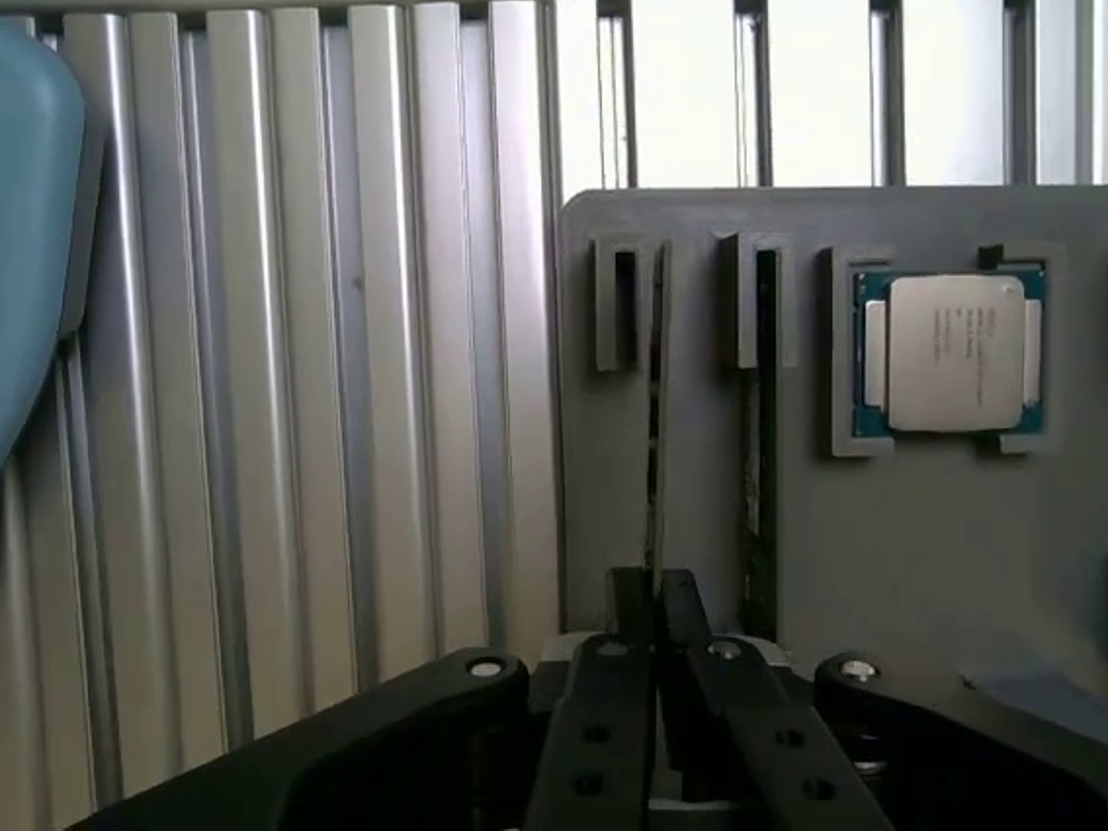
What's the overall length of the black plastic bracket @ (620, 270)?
0.036 meters

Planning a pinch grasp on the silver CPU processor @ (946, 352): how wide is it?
0.045 meters

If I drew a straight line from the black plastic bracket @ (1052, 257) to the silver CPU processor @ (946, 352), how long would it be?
0.040 meters

